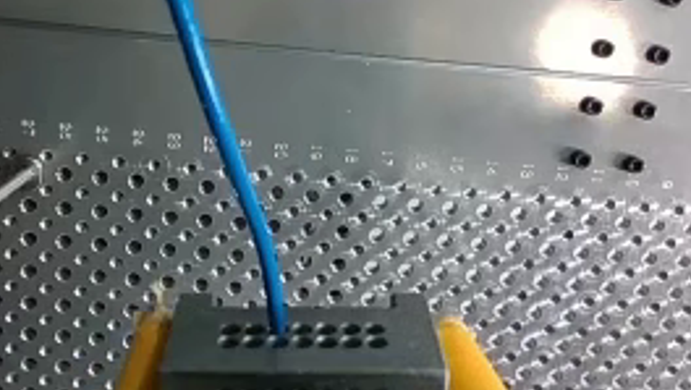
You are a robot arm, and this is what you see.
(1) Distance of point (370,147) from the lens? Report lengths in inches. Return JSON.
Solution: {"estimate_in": 17.5}
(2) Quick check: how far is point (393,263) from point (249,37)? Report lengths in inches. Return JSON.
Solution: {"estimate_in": 6.0}
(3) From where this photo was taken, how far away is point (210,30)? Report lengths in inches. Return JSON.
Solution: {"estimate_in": 16.6}
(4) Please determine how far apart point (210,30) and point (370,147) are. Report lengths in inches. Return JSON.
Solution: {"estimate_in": 4.3}
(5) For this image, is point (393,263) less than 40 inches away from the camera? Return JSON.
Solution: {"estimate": true}
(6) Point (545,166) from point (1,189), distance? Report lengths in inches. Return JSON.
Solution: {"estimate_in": 11.6}
